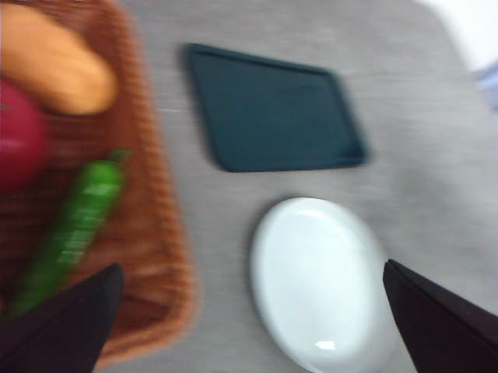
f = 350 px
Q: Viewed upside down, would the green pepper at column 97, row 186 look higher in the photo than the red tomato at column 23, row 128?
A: Yes
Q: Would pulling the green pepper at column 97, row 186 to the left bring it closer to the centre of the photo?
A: No
